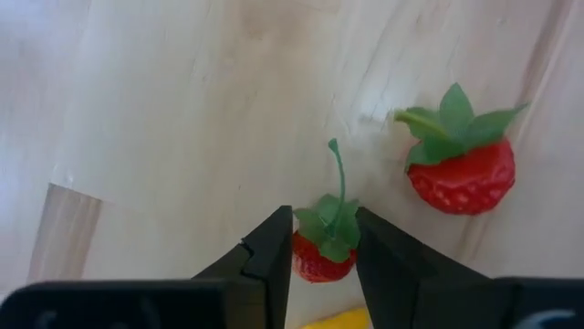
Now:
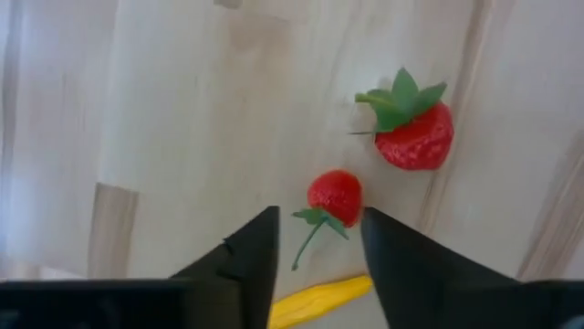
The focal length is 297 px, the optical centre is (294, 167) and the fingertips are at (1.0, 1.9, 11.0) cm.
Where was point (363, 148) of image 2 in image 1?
[388, 178]
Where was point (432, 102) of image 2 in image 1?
[494, 134]
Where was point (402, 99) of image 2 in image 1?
[452, 124]
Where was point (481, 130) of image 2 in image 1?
[536, 173]
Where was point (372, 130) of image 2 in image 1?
[402, 156]
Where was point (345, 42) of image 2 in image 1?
[381, 42]
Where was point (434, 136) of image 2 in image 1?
[495, 178]
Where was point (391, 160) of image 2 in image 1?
[429, 199]
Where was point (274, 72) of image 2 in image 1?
[287, 69]
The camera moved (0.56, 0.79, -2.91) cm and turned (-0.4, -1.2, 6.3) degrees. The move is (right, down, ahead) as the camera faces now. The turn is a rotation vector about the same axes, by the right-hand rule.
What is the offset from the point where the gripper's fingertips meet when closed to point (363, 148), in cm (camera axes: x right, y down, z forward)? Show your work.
Match in image 1: (388, 178)
Lens distortion: small
Corrected for the turn = (388, 178) rotated by (0.4, 1.2, -6.3) degrees = (395, 165)
Disparity in x = 395 - 363 = 32 px
Pixels from centre = 395 - 294 = 101 px
Depth = (focal length * move right - pixels from centre * move ahead) / disparity = (297 * 0.56 - 101 * (-2.91)) / 32 = (166.32 - (-293.91)) / 32 = 460.23 / 32 = 14.4 cm
Right of the camera = (x - centre x) * depth / focal length = (363 - 294) * 14.4 / 297 = 3.3 cm
Down from the camera = (y - centre y) * depth / focal length = (148 - 167) * 14.4 / 297 = -0.9 cm
From the fingertips = (right, down, depth) - fingertips = (3.3, -0.9, 14.4) - (1.0, 1.9, 11.0) = (2.3, -2.8, 3.4) cm
If I closed now, would that point be between the fingertips? no
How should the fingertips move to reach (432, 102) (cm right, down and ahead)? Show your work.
Match in image 1: (494, 134)
Lens distortion: small
Corrected for the turn = (494, 134) rotated by (0.4, 1.2, -6.3) degrees = (498, 109)
Disparity in x = 498 - 432 = 66 px
Pixels from centre = 498 - 294 = 204 px
Depth = (focal length * move right - pixels from centre * move ahead) / disparity = (297 * 0.56 - 204 * (-2.91)) / 66 = (166.32 - (-593.64)) / 66 = 759.96 / 66 = 11.5 cm
Right of the camera = (x - centre x) * depth / focal length = (432 - 294) * 11.5 / 297 = 5.3 cm
Down from the camera = (y - centre y) * depth / focal length = (102 - 167) * 11.5 / 297 = -2.5 cm
From the fingertips = (right, down, depth) - fingertips = (5.3, -2.5, 11.5) - (1.0, 1.9, 11.0) = (4.3, -4.4, 0.5) cm
If I closed now, would that point be between the fingertips? no
